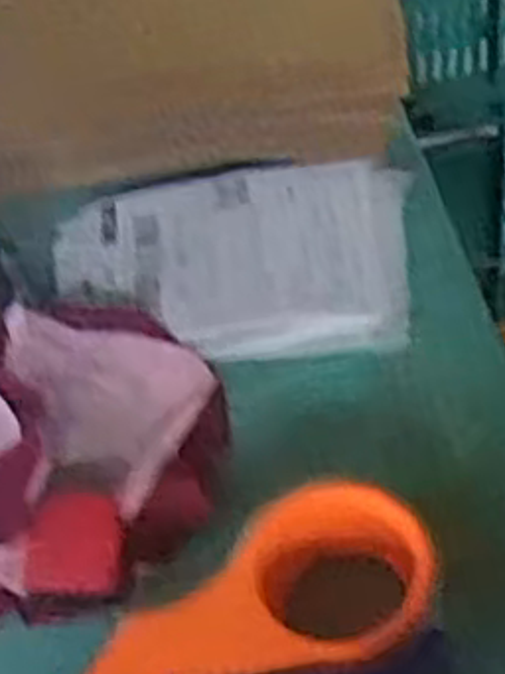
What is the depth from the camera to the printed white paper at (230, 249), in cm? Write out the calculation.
Opposite edges: (53, 277), (408, 254)
Real size across the line of sight ≈ 19.1 cm
Size in pixels = √((408 − 53)² + (277 − 254)²) = 356 px
Focal length ≈ 1260 px
Distance from the camera = focal length × real size ÷ size in pixels = 1260 × 19.1 ÷ 356 = 67.6 cm
